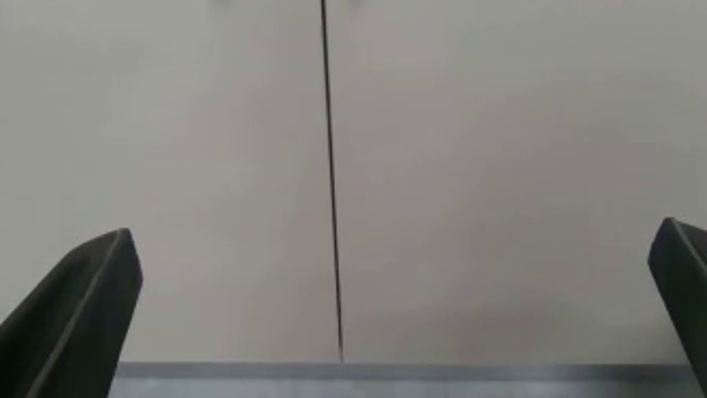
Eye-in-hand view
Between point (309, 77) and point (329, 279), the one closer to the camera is point (309, 77).
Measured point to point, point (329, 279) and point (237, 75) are 0.205 m apart.
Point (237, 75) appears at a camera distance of 0.440 m.
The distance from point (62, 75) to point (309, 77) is 0.154 m.
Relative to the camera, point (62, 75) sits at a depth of 0.439 m.
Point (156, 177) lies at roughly 0.497 m from the camera.
